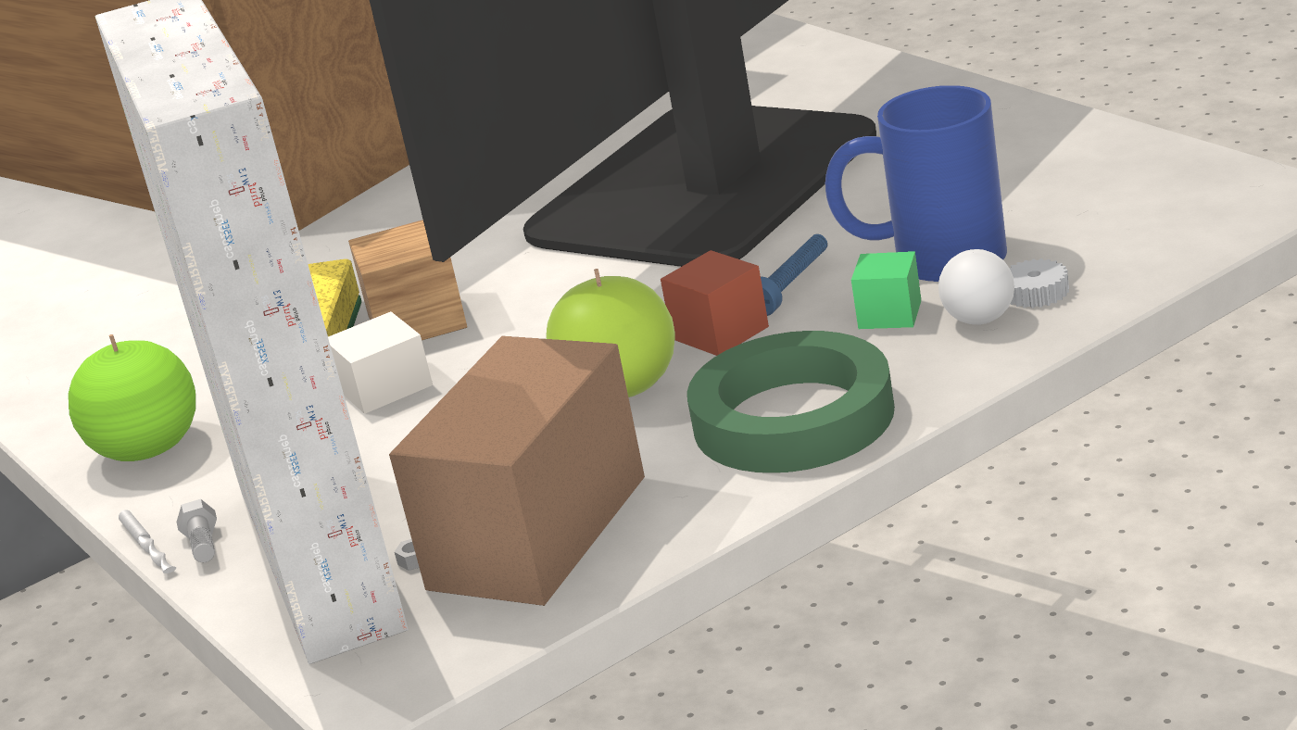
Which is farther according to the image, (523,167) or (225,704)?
(225,704)

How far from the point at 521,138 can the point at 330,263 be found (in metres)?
0.176

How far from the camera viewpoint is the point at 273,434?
104.7cm

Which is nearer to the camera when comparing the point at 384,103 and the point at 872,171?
the point at 872,171

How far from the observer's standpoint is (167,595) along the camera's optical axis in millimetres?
1184

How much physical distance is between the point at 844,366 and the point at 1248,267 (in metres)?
0.254

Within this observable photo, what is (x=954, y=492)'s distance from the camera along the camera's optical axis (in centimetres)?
258.4

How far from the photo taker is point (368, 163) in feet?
5.294

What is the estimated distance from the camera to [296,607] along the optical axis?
1088mm

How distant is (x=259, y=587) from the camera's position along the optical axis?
1.174 meters

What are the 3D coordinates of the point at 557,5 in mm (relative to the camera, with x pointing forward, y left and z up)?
(1351, 55, 216)

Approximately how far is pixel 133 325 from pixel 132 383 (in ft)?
0.699

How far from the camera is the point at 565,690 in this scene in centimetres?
109.5

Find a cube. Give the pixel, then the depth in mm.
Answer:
[408, 280], 1372 mm

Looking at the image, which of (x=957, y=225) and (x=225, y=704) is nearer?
(x=957, y=225)

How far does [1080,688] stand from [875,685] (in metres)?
0.208

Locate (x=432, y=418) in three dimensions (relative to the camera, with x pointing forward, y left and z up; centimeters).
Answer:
(112.7, 10.8, -2.7)

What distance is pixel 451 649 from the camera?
1094 mm

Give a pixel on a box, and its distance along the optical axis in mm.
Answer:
[255,319], 1020 mm
